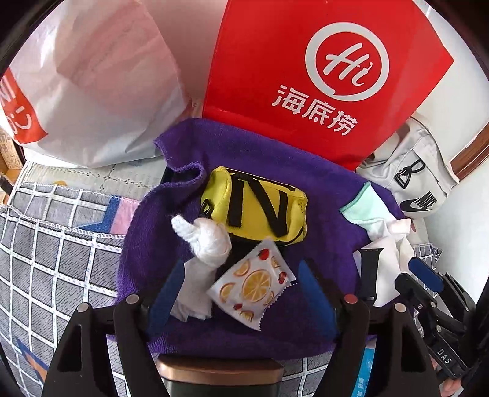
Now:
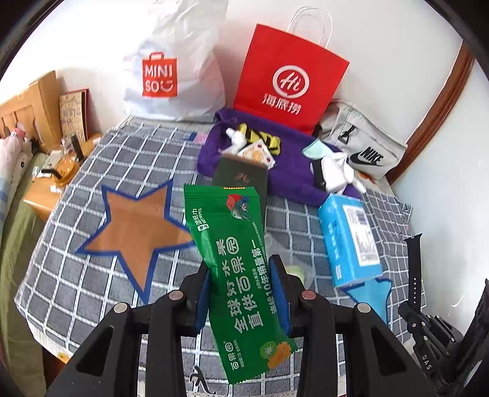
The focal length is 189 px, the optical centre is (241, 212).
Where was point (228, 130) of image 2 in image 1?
[178, 220]
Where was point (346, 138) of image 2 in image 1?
[406, 178]
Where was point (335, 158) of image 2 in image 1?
[396, 233]
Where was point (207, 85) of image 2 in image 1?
[107, 82]
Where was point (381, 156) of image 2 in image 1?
[435, 200]
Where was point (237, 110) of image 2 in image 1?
[209, 121]
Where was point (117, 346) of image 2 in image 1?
on the gripper
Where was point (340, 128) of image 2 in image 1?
[399, 159]
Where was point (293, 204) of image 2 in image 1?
[316, 354]
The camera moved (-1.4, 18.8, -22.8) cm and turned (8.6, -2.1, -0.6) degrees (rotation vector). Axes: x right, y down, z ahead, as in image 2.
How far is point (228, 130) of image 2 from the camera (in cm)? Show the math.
In image 1: (178, 220)
Lens distortion: too large to triangulate
Depth ≈ 35.0 cm
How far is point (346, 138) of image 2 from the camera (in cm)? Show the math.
In image 1: (406, 178)
Lens distortion: too large to triangulate
Depth ≈ 44.4 cm
